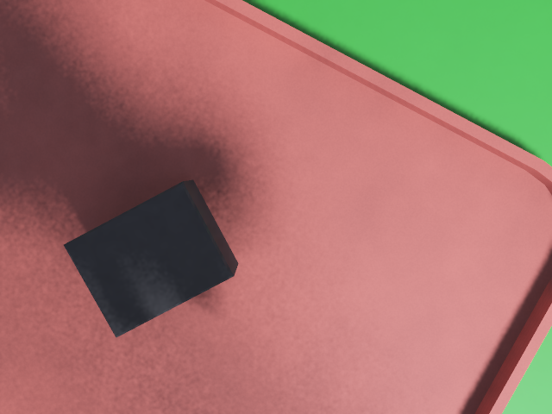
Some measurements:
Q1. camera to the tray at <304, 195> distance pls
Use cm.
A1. 20.4 cm

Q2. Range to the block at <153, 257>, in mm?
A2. 179 mm

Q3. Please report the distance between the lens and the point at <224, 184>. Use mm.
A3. 203 mm

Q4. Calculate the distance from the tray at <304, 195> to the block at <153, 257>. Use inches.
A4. 2.5 in

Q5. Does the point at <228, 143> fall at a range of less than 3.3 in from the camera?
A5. no

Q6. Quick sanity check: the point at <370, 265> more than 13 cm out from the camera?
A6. yes

